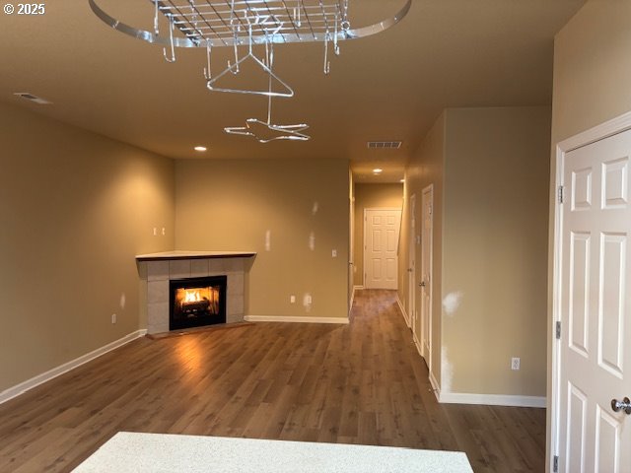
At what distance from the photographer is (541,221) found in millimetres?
3568

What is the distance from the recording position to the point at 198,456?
1.11 meters

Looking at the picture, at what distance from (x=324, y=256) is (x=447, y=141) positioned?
133 inches

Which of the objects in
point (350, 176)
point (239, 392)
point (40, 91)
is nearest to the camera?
point (40, 91)

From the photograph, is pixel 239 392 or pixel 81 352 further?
pixel 81 352

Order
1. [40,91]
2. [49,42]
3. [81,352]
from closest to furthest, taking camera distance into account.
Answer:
1. [49,42]
2. [40,91]
3. [81,352]

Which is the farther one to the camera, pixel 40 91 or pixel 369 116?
pixel 369 116

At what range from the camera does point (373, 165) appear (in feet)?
23.3

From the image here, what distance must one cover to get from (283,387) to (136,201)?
332 centimetres

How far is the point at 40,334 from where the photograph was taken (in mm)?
4039

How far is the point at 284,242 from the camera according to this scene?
22.1 ft

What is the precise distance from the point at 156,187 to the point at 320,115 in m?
3.36

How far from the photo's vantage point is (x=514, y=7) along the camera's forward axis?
201 cm

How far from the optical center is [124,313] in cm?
549

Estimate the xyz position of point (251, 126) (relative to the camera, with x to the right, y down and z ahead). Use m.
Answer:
(-0.66, -1.14, 4.42)

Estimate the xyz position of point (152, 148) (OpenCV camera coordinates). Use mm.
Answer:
(-2228, -1205, 5812)

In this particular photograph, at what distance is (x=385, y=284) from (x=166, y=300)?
19.0ft

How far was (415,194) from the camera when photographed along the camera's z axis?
5.85 metres

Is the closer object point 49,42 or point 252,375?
point 49,42

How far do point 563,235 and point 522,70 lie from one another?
124cm

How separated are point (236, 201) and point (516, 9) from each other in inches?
209

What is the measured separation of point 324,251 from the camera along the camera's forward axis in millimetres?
6695

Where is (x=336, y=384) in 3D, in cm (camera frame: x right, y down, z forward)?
(20, 143, 409)
